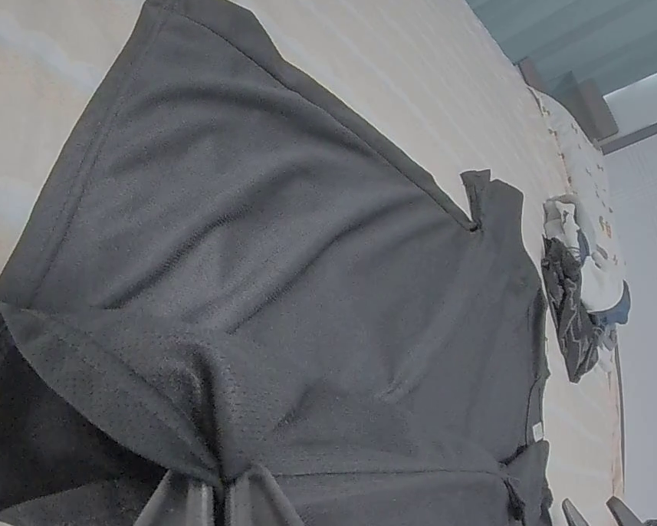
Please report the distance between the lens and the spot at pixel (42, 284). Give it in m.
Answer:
0.121 m
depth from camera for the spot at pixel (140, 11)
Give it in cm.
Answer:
19.0 cm
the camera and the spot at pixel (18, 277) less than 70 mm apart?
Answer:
no
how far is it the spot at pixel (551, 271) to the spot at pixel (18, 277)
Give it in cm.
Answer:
75.4 cm
